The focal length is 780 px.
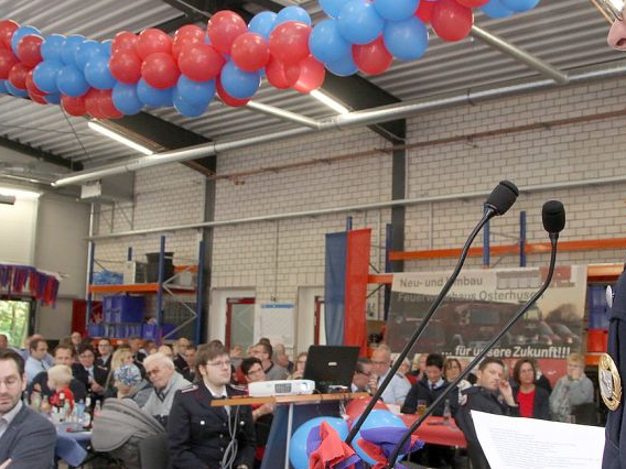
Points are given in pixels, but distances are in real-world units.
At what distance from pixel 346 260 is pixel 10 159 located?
10041 mm

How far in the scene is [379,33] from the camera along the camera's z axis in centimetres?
438

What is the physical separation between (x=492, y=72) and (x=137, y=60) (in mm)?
7677

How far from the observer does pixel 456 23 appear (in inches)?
168

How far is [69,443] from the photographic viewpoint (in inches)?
220

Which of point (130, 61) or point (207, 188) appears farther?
point (207, 188)

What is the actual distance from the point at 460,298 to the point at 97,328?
9979 millimetres

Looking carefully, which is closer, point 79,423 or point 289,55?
point 289,55

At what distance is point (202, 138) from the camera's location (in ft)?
52.9

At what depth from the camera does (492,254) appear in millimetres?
11991

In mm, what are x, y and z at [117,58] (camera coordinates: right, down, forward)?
(-1261, -1142, 5161)

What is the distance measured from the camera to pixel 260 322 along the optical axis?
15386 millimetres

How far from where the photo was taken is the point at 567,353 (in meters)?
9.40

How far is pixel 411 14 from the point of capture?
4.27 metres

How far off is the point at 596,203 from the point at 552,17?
3.00 m

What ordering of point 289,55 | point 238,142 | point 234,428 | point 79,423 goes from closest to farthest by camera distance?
point 289,55 < point 234,428 < point 79,423 < point 238,142

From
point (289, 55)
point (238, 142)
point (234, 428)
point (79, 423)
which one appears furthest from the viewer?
point (238, 142)

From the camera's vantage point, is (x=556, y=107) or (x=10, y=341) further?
(x=10, y=341)

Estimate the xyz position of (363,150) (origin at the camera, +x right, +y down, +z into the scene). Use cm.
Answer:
(93, -157, 1439)

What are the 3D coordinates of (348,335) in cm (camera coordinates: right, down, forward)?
(58, 160, 1246)

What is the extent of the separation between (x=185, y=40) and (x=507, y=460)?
4238 millimetres

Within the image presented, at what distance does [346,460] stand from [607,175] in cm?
993

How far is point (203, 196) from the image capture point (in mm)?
17548
